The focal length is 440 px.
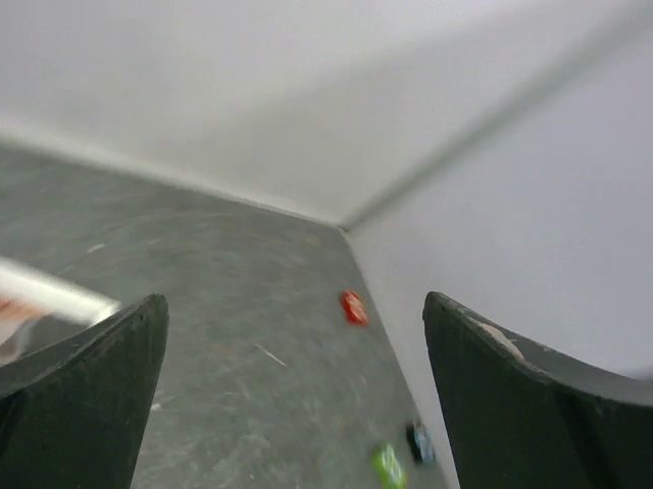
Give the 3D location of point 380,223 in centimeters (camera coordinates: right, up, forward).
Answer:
(13.0, 5.2, 110.5)

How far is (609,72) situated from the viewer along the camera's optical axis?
840 millimetres

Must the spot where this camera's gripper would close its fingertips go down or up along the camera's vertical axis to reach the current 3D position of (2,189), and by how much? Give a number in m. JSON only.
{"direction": "up", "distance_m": 0.087}

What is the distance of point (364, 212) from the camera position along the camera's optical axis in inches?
43.75

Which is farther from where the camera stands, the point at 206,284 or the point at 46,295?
the point at 206,284

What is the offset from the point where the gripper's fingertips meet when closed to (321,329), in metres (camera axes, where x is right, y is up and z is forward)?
(0.001, -0.143, 0.691)

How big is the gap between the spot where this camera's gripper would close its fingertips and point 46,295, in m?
0.47

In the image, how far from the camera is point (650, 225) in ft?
2.53

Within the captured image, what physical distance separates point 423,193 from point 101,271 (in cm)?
72.6

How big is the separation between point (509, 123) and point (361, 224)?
0.40m

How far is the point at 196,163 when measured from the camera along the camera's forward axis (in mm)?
763

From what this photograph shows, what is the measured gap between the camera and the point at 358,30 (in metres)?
0.66

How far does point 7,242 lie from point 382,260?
783 millimetres

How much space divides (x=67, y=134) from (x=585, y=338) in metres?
0.91

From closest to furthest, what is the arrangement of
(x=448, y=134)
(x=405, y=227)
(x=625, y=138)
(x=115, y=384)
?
(x=115, y=384) < (x=625, y=138) < (x=448, y=134) < (x=405, y=227)

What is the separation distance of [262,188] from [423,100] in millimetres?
354

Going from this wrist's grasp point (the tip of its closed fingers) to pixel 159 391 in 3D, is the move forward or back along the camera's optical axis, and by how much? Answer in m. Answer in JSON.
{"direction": "forward", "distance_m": 0.386}

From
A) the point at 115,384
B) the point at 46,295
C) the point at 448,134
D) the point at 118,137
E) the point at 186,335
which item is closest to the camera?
the point at 115,384

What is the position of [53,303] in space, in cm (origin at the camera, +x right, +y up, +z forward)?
(-31.7, -6.8, 49.1)

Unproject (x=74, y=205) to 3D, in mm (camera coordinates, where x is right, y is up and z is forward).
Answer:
(-346, 54, 584)

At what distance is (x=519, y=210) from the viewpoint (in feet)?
2.97

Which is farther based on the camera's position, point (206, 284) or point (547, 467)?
point (206, 284)

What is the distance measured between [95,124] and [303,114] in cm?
33.1

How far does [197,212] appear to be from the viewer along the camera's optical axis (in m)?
0.76

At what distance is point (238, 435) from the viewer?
0.58 metres

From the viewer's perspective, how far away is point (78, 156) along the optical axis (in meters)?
0.63

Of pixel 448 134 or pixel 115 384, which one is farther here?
pixel 448 134
